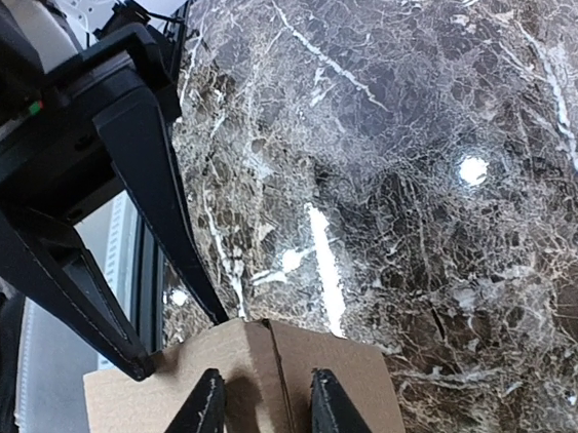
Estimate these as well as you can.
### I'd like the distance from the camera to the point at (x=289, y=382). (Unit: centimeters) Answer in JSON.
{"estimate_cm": 9.5}

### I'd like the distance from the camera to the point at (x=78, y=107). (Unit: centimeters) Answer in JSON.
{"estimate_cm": 8.8}

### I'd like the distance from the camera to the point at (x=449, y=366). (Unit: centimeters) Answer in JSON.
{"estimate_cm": 15.4}

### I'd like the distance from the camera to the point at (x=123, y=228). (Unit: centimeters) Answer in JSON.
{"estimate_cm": 40.1}

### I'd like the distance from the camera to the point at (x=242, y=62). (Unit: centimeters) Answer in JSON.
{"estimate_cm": 37.9}

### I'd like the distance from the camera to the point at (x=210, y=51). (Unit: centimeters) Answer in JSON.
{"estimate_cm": 44.6}

